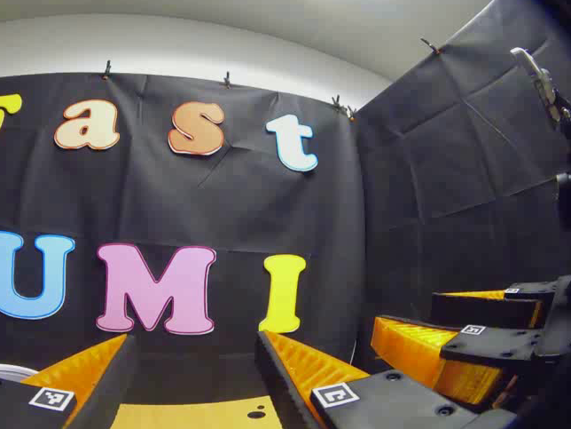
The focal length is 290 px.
Is pixel (240, 244) nearer than 1.5 m to the camera or not? Answer in JSON.
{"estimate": true}
Can you estimate how far pixel (240, 244) is from pixel (145, 309) in meters? Round it. Answer in JSON.
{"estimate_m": 0.30}
Can you tell how far pixel (145, 309) is from the camera in meters? Round it. Answer in JSON.
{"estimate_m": 0.58}
How much extra distance from the camera does pixel (331, 195) have compared with pixel (189, 228) in meters? Round it. Answer in JSON.
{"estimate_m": 0.23}
Distance of pixel (321, 319) from the lens in meters? Round it. Answer in JSON.
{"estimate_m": 0.80}
